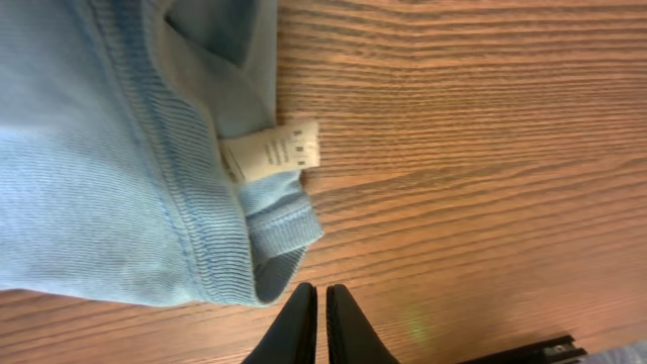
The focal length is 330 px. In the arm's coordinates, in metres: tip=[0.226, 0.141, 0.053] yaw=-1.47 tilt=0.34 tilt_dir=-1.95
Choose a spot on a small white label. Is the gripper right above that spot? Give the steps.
Small white label: pixel (270, 152)
Spot straight below the gripper: (283, 197)
Offset right in the image ≈ -0.004 m
Offset up in the image ≈ 0.021 m
Image right, in the arm's axes = (cos(yaw), sin(yaw)) = (cos(-1.47), sin(-1.47)) = (0.101, -0.995)
Image up, in the arm's axes = (-sin(yaw), cos(yaw)) = (0.995, 0.101)
Move = offset right × image right + offset up × image up = -0.004 × (0.101, -0.995) + 0.021 × (0.995, 0.101) = (0.020, 0.006) m
Goal = tip + move = (0.226, 0.141) + (0.020, 0.006) = (0.246, 0.147) m
Length of the move = √(0.020² + 0.006²) = 0.021 m
Lined up (within 0.02 m)? 0.021 ≥ 0.02, so no
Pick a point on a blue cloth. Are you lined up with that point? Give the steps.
Blue cloth: pixel (137, 77)
Spot straight below the gripper: (283, 197)
Offset right in the image ≈ -0.042 m
Offset up in the image ≈ 0.053 m
Image right, in the arm's axes = (cos(yaw), sin(yaw)) = (cos(-1.47), sin(-1.47)) = (0.101, -0.995)
Image up, in the arm's axes = (-sin(yaw), cos(yaw)) = (0.995, 0.101)
Move = offset right × image right + offset up × image up = -0.042 × (0.101, -0.995) + 0.053 × (0.995, 0.101) = (0.048, 0.047) m
Goal = tip + move = (0.226, 0.141) + (0.048, 0.047) = (0.274, 0.188) m
Length of the move = √(0.048² + 0.047²) = 0.067 m
Lined up (within 0.02 m)? 0.067 ≥ 0.02, so no
